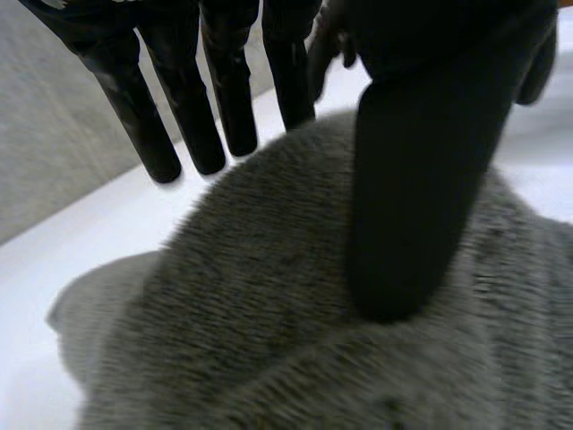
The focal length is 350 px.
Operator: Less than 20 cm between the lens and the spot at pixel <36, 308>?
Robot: no
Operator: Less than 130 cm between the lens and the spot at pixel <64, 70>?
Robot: yes
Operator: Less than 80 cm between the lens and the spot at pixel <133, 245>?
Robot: yes
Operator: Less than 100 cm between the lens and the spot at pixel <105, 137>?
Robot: yes
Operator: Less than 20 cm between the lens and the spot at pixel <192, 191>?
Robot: no
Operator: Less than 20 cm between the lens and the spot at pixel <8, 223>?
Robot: no
